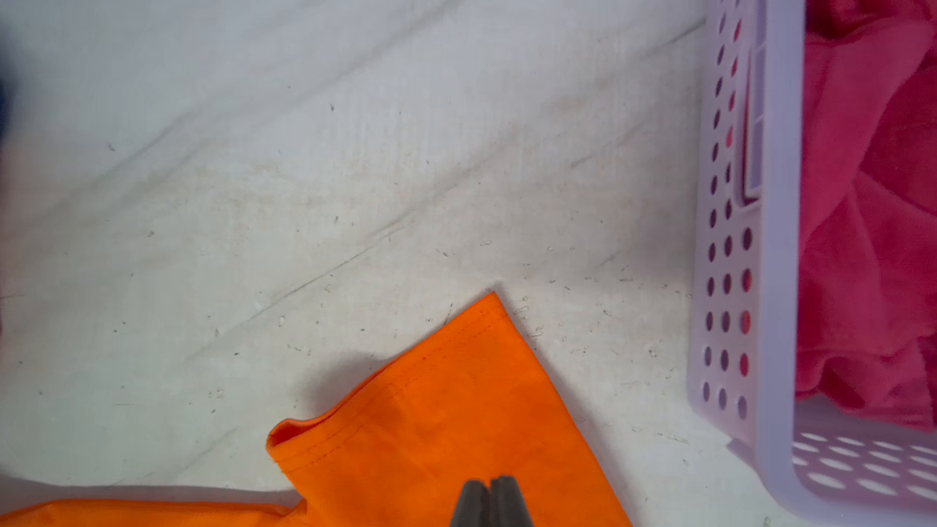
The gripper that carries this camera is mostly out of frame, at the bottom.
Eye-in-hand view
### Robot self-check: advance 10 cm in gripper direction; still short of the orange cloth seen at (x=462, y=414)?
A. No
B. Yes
A

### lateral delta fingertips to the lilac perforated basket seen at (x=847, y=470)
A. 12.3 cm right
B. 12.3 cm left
A

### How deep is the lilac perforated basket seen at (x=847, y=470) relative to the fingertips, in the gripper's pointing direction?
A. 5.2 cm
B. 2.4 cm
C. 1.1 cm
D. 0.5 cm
B

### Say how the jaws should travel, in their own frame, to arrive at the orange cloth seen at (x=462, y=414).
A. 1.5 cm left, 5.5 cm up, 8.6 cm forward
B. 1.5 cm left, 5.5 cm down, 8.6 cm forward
B

